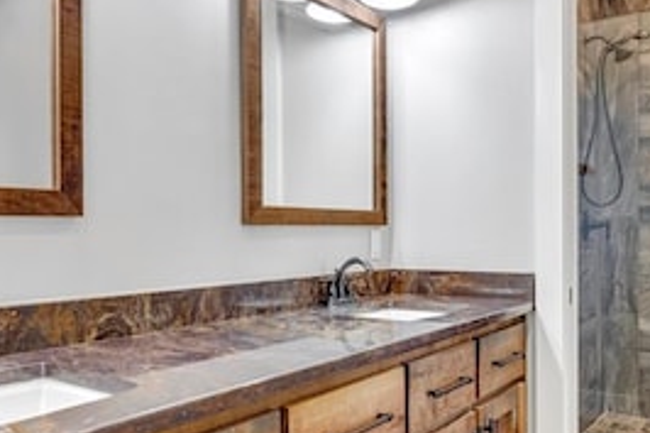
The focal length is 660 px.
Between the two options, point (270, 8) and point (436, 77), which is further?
point (436, 77)

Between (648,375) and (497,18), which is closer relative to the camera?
(497,18)

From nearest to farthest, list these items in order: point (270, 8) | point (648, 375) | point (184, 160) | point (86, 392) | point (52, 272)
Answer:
1. point (86, 392)
2. point (52, 272)
3. point (184, 160)
4. point (270, 8)
5. point (648, 375)

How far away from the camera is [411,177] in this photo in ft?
8.36

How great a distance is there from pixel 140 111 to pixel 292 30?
2.42 feet

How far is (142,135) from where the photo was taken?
1.63m

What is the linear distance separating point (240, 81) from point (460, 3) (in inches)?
38.3

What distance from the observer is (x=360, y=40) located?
249 centimetres

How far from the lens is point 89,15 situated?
151cm

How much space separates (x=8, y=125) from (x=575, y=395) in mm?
1909

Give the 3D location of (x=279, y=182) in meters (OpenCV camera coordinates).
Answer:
(-0.15, -0.11, 2.07)

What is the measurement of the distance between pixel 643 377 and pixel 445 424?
238 cm

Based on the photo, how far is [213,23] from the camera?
6.10 feet

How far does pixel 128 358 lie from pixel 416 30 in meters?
1.76

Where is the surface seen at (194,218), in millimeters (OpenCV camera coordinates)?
(-360, 6, 1773)

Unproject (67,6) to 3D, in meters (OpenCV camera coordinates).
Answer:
(-0.57, -0.47, 1.44)

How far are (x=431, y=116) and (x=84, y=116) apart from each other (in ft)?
4.59

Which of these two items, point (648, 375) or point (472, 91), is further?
point (648, 375)

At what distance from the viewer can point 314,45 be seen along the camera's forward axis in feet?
7.41

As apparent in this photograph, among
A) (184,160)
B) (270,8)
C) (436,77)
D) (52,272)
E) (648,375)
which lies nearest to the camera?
(52,272)

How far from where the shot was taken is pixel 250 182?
1943mm

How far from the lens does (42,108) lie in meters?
1.40

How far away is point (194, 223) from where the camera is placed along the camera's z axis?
1772mm
